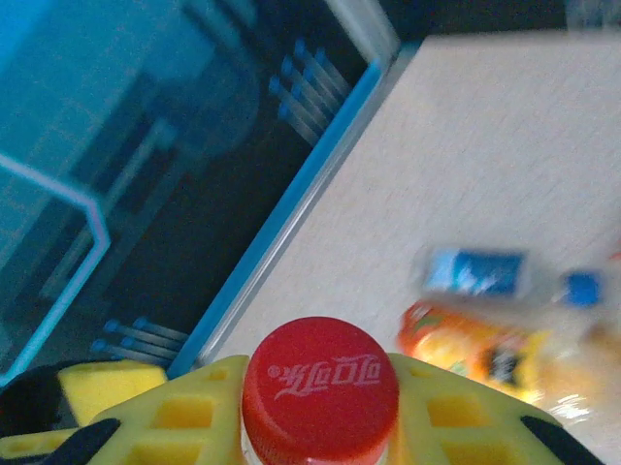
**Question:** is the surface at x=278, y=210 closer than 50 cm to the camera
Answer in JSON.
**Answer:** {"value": false}

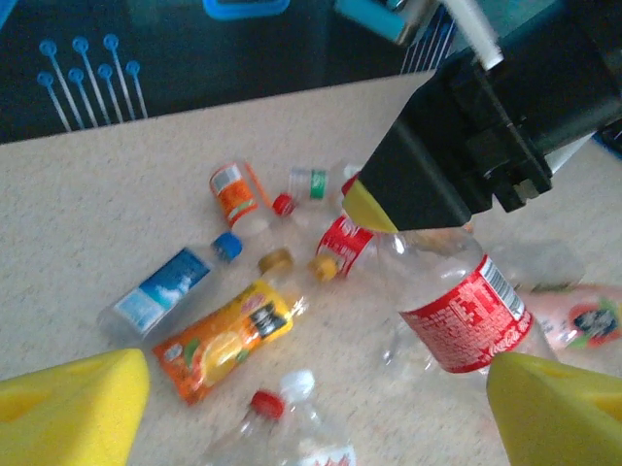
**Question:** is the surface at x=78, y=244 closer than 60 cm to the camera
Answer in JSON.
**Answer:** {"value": true}

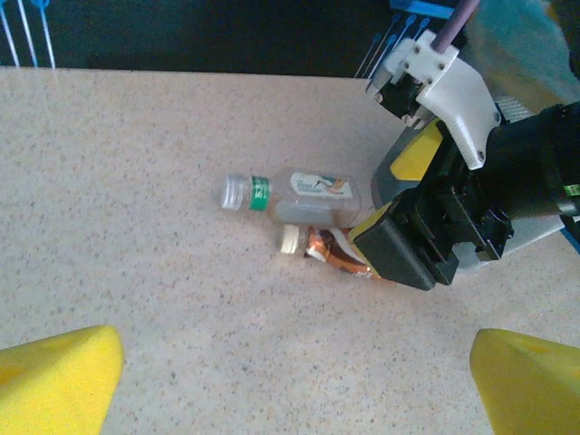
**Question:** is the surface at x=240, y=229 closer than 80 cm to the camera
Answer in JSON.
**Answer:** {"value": true}

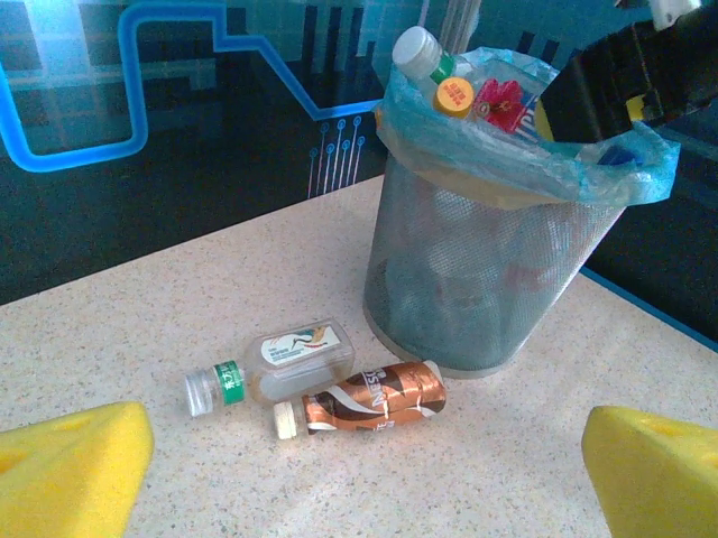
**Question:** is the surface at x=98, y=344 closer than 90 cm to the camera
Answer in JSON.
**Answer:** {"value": true}

